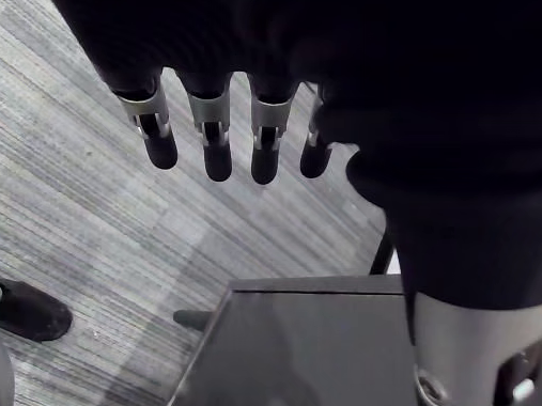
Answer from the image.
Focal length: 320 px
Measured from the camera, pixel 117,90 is 10.9 cm away.
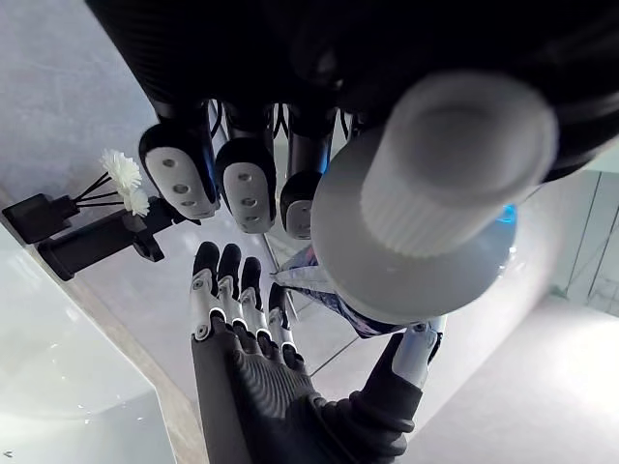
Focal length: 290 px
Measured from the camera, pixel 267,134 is 10.0 cm away.
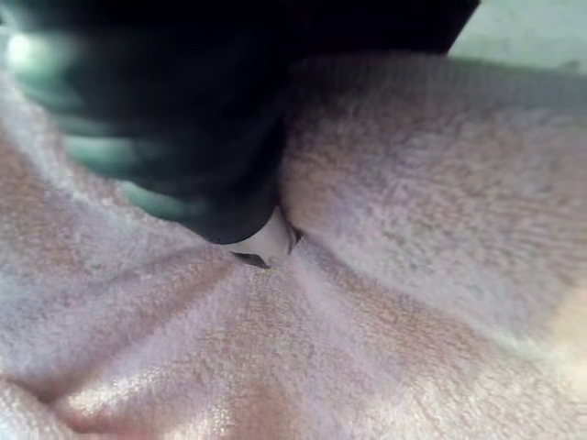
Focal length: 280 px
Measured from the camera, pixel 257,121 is 6.4 cm away.
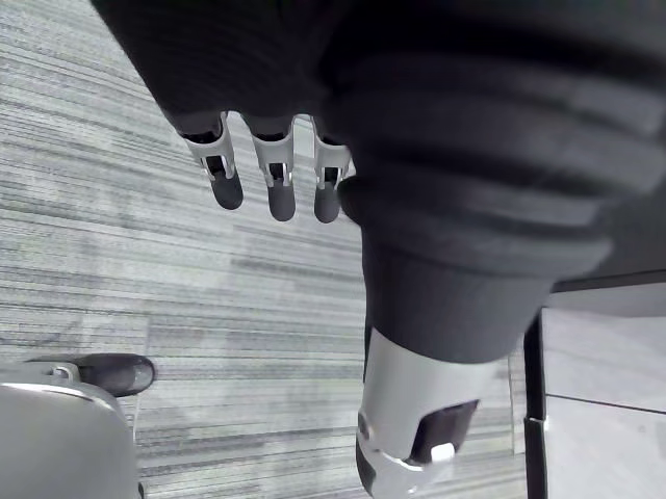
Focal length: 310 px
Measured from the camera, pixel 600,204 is 4.8 cm away.
